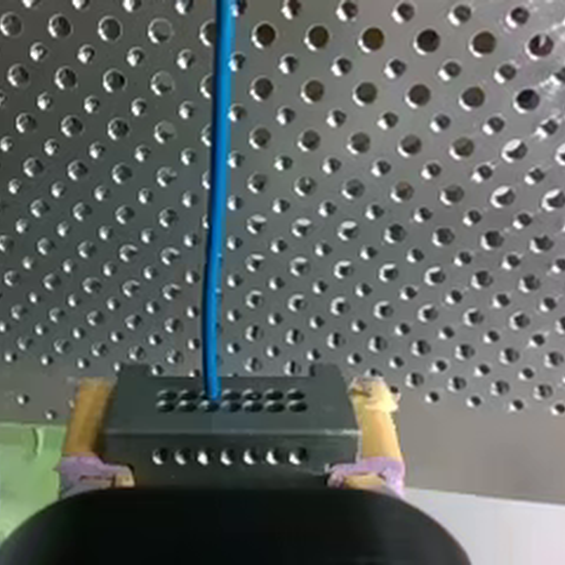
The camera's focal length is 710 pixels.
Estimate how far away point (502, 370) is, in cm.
33.8
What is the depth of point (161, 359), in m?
0.362
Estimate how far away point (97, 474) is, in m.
0.107
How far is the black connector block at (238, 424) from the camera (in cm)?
10.9
